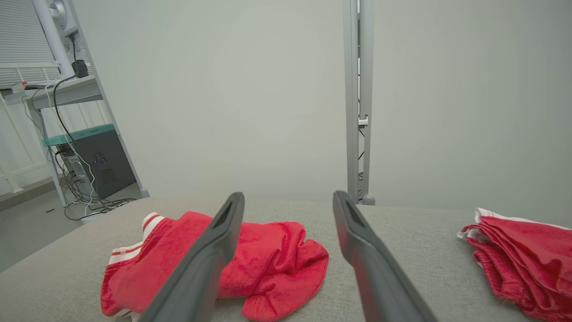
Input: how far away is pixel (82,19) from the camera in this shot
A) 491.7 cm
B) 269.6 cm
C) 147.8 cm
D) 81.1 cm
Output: D)
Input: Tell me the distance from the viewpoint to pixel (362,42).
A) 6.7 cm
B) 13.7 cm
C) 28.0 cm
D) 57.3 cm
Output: D)
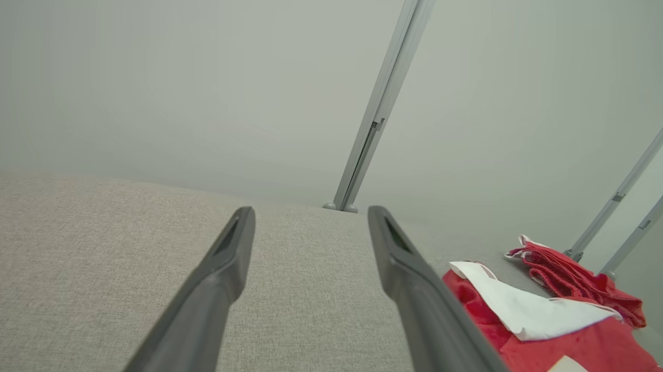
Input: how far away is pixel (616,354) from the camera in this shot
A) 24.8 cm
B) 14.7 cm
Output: A)
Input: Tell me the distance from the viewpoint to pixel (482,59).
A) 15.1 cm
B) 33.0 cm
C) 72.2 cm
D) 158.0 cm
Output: C)
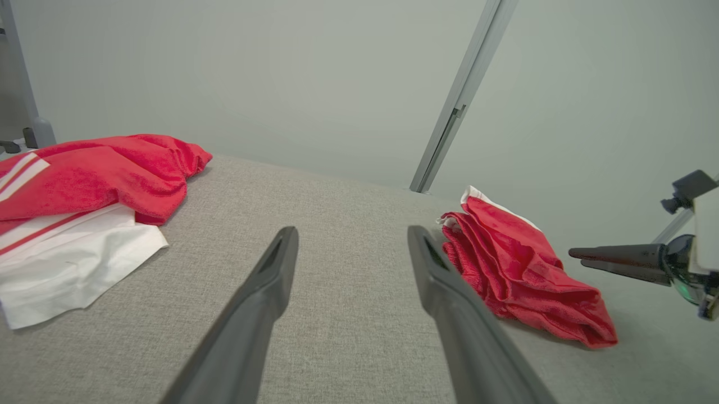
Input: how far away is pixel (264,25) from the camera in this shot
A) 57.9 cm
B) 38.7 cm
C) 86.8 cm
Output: A)
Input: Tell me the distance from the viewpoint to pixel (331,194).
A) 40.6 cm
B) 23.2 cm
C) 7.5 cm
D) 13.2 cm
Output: A)
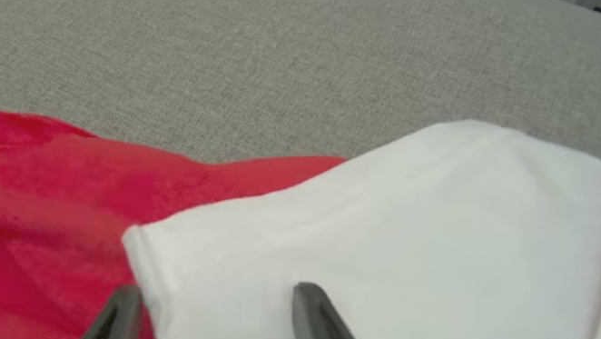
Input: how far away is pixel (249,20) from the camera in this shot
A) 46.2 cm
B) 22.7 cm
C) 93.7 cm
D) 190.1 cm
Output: B)
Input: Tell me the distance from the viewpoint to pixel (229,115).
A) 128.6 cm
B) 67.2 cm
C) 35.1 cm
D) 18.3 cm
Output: D)
